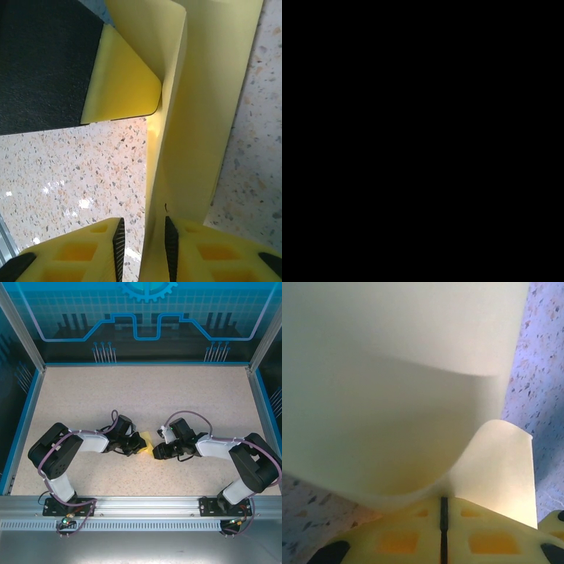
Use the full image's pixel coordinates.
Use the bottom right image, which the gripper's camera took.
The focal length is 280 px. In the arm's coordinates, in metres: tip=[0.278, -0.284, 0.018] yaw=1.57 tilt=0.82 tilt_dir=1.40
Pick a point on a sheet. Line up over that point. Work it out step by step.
Sheet: pixel (353, 343)
Going straight down, the gripper lands at: (427, 498)
Offset right in the image ≈ -0.017 m
Offset up in the image ≈ 0.061 m
Image right, in the arm's axes = (cos(yaw), sin(yaw)) = (cos(1.57), sin(1.57)) = (0.001, 1.000)
Image up, in the arm's axes = (-sin(yaw), cos(yaw)) = (-1.000, 0.001)
Move = offset right · image right + offset up · image up = -0.017 · (0.001, 1.000) + 0.061 · (-1.000, 0.001) = (-0.061, -0.017) m
New position = tip + move = (0.278, -0.284) + (-0.061, -0.017) = (0.217, -0.301) m
Distance to move = √((-0.061)² + (-0.017)²) = 0.063 m
Lined up before moving (within 0.02 m)? 0.063 ≥ 0.02, so no
